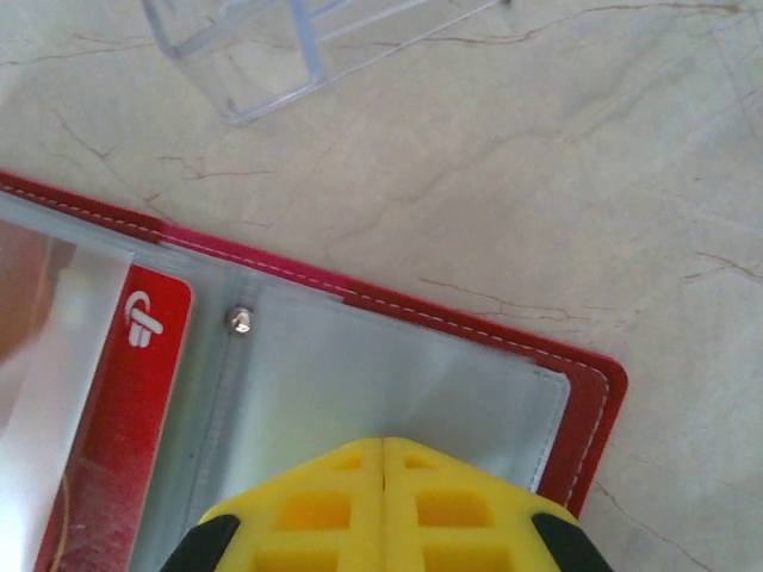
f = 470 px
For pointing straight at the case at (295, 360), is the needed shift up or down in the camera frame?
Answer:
up
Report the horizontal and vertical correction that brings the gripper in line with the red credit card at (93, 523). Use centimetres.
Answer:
6 to the left, 2 down
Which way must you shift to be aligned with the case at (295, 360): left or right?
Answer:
left
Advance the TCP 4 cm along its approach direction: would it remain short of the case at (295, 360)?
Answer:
No.
